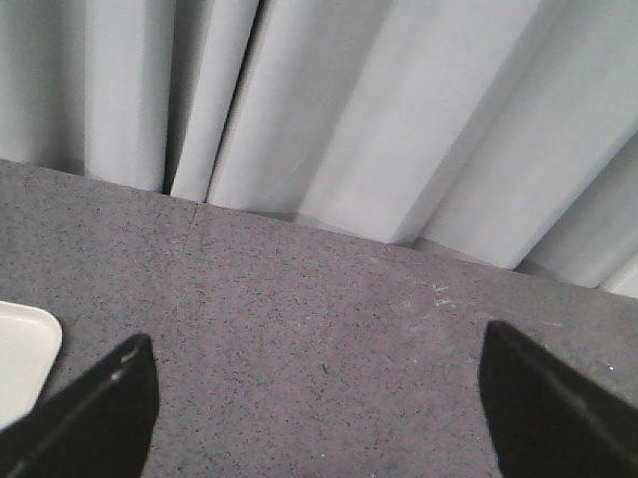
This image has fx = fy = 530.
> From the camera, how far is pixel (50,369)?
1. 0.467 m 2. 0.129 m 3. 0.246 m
1
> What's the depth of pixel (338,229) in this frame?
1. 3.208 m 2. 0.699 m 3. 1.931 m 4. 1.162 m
2
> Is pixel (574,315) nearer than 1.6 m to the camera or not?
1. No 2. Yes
2
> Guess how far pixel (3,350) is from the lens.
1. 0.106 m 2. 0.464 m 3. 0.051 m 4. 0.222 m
2
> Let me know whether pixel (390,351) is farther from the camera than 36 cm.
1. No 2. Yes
2
